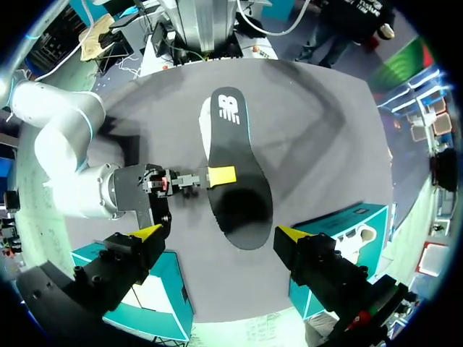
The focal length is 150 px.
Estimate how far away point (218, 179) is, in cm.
20.0
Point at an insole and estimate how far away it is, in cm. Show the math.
Position in the image: (239, 144)
Endpoints: (206, 177), (257, 162)
Size in pixels = √((257 - 206)² + (177 - 162)²) = 53 px
Physical size ≈ 7.4 cm
Distance from the camera = focal length · physical size / size in pixels = 150 · 7.4 / 53 = 20.9 cm
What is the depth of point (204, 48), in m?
0.64
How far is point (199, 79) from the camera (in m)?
0.44
